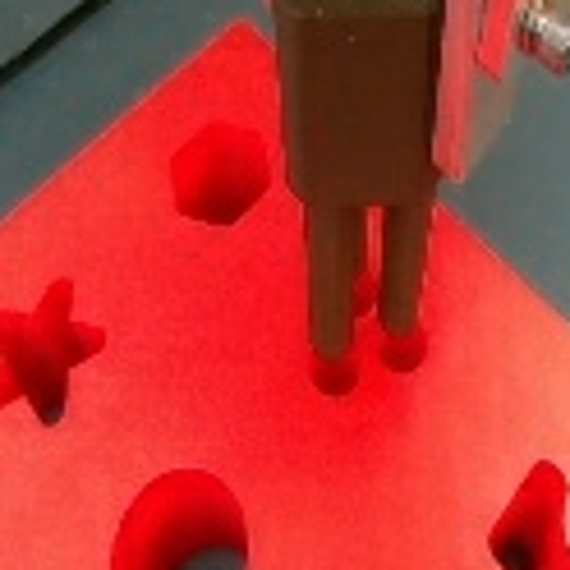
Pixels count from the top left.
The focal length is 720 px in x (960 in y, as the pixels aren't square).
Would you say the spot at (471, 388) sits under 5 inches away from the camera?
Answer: No.
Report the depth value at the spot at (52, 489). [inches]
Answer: 8.0 inches.
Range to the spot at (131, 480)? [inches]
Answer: 8.0 inches.
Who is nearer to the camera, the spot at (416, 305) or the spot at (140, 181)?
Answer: The spot at (416, 305).
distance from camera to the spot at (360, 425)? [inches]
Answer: 8.0 inches.
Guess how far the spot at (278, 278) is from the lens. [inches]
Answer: 8.8 inches.
